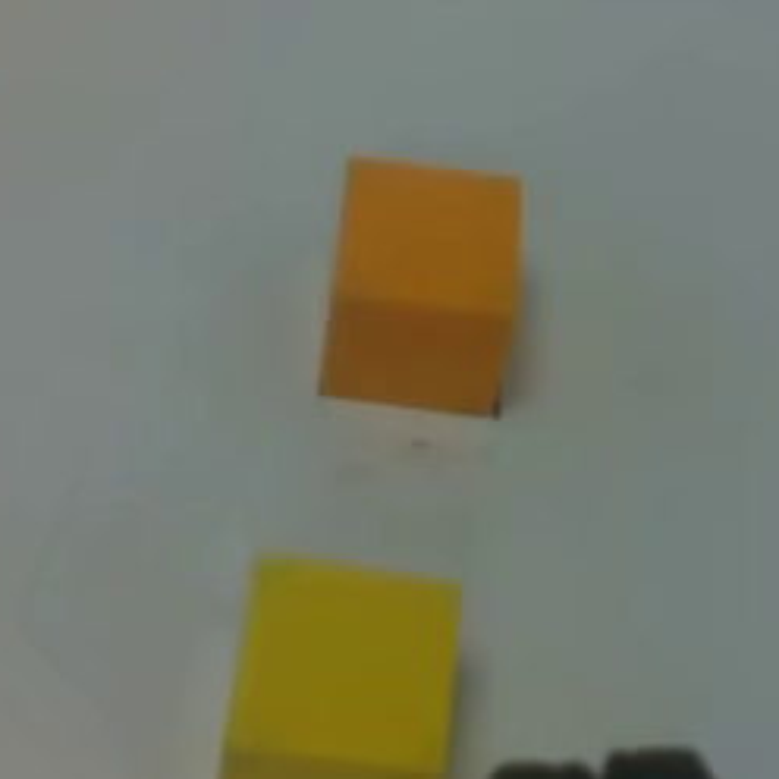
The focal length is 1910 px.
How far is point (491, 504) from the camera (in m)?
0.43
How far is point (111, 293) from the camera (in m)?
0.45
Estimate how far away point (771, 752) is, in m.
0.41
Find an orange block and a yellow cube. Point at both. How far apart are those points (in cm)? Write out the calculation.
Orange block: at (425, 290), depth: about 41.6 cm
Yellow cube: at (334, 755), depth: about 35.2 cm
Offset in the image plane: about 8.9 cm
Depth offset = 41.6 - 35.2 = 6.4 cm
Distance = sqrt(offset in the image plane^2 + depth offset^2) = sqrt(8.9^2 + 6.4^2) = 11.0 cm
